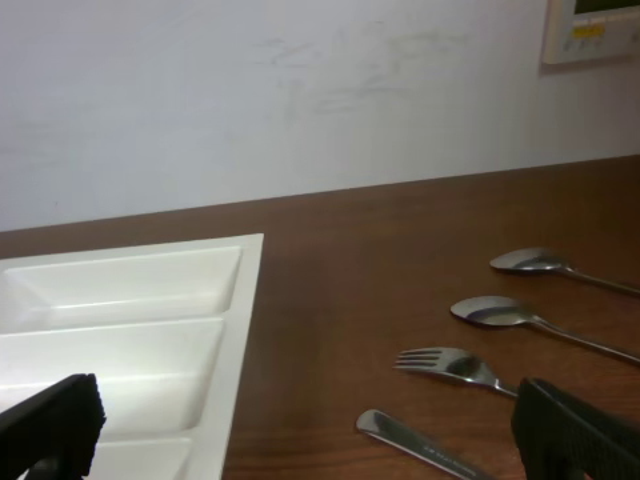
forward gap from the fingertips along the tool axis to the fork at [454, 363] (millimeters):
179
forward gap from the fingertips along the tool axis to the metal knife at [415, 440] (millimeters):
120
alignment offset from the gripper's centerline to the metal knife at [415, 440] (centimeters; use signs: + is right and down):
6.9, 15.4
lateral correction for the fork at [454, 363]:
right
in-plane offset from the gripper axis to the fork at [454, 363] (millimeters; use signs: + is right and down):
110, 143
